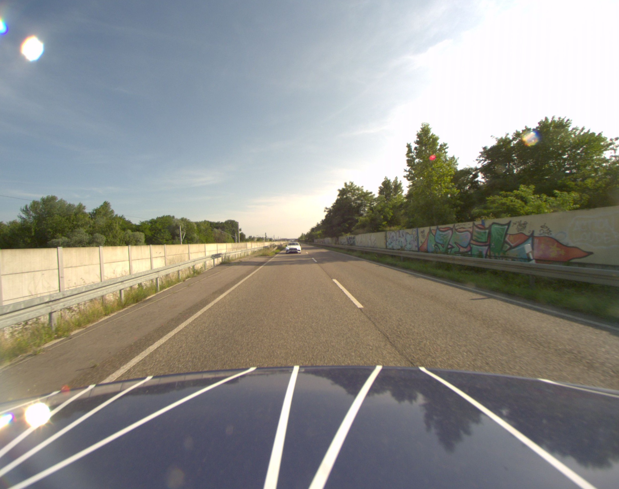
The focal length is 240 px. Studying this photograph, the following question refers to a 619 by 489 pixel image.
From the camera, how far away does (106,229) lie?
58.8 m

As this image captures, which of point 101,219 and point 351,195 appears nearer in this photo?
point 351,195

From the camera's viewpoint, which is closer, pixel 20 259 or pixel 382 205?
pixel 20 259

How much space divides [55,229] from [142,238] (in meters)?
17.7

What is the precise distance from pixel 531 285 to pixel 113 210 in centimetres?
8947

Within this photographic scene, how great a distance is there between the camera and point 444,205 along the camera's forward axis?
79.9 feet

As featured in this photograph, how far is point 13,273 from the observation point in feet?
30.2

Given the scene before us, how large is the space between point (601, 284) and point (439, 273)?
4.82 meters

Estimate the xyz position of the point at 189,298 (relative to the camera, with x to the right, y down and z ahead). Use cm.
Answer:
(-373, 165, 734)

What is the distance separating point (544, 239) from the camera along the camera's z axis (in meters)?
8.74

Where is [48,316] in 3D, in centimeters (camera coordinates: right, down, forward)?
(-446, 123, 395)

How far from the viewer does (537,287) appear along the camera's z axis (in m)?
7.13

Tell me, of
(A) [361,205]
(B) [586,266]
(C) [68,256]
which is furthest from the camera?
(A) [361,205]

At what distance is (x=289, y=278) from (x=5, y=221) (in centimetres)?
11524

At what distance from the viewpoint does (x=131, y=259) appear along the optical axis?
16.3 meters

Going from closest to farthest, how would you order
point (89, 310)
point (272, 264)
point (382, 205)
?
point (89, 310) → point (272, 264) → point (382, 205)

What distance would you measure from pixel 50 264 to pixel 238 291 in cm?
990

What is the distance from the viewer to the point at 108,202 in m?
68.1

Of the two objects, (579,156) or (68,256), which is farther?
(579,156)

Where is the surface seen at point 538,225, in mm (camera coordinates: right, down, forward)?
(7918, -664, 8912)

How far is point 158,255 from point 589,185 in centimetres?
3452

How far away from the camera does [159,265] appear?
1978cm

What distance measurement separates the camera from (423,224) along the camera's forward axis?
75.1 ft
